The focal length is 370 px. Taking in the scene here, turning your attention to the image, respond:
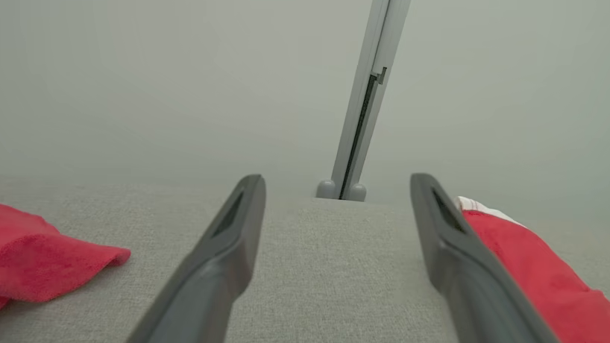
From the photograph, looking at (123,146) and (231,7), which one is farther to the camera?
(123,146)

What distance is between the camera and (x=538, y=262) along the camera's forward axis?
11.56 inches

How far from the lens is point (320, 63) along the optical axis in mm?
680

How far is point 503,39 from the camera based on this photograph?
68.4cm

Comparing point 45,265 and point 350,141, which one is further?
point 350,141

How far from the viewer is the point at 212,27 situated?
636 mm

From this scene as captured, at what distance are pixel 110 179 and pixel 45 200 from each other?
0.390 metres

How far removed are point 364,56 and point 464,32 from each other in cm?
20.4

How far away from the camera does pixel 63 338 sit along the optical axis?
9.25 inches

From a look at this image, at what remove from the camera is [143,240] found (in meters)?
0.331

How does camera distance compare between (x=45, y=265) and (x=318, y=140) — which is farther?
(x=318, y=140)

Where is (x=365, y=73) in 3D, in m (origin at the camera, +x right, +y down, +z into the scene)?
(0.118, -0.191, 0.697)

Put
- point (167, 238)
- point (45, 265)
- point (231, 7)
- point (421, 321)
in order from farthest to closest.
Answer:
point (231, 7) → point (167, 238) → point (421, 321) → point (45, 265)

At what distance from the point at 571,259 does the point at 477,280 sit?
1.533 feet

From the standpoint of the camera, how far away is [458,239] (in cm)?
7.6

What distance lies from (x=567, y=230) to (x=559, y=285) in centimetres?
29.7

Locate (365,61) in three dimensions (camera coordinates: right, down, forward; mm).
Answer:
(116, -211, 686)

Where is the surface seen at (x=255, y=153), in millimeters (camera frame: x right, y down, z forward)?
(-97, -38, 749)

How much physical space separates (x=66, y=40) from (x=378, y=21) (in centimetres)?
52.7

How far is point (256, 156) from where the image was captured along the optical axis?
752mm

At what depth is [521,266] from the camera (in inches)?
11.35

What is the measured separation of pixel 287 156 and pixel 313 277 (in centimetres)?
46.0

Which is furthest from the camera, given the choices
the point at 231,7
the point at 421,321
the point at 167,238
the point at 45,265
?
the point at 231,7
